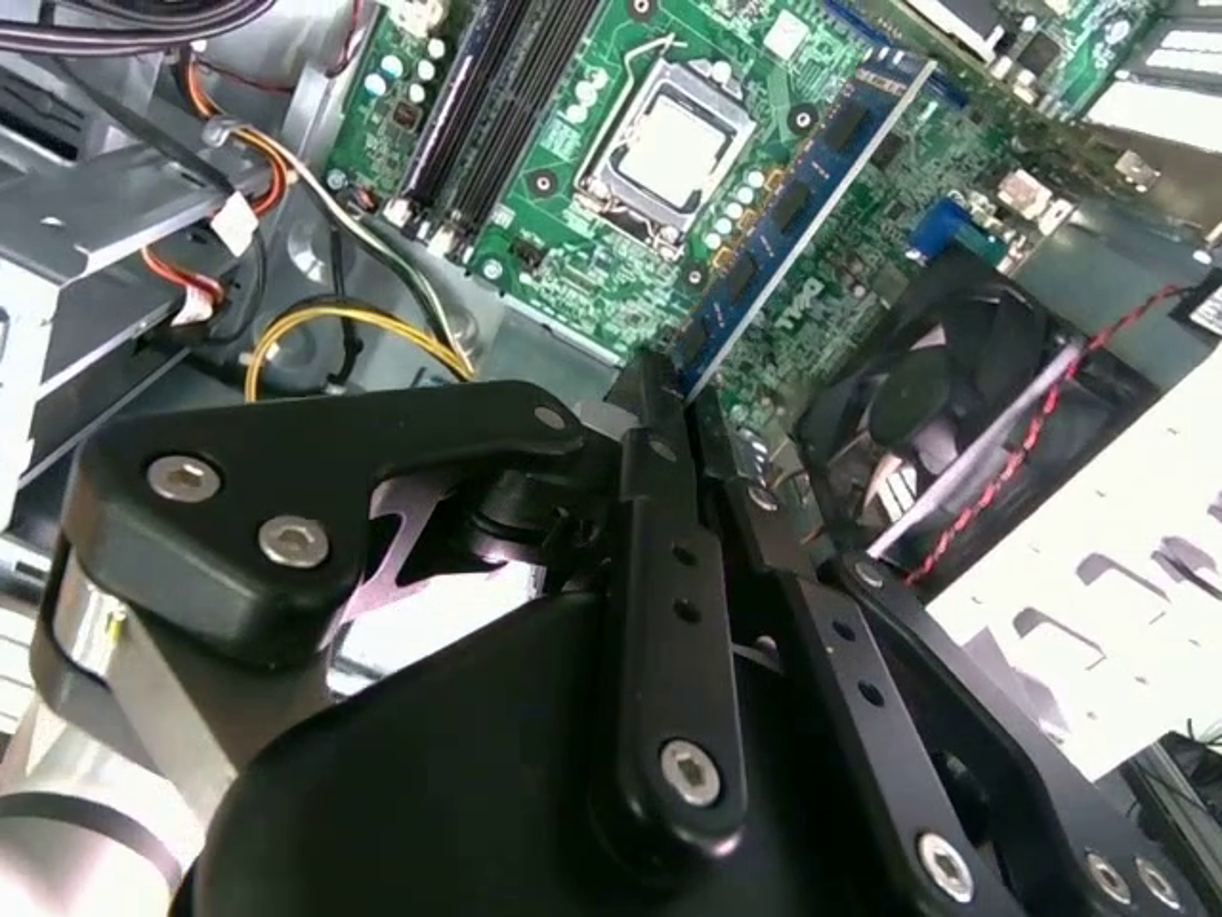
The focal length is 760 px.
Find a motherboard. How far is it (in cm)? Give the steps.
Location: (718, 182)
Opposite edges: (384, 215), (1062, 215)
Apparent span = 1062 − 384 = 678 px
True span ≈ 25.5 cm
Distance = focal length × true span ÷ apparent span = 760 × 25.5 ÷ 678 = 28.6 cm
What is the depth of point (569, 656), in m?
0.081
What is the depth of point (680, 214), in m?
0.308
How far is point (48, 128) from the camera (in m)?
0.305
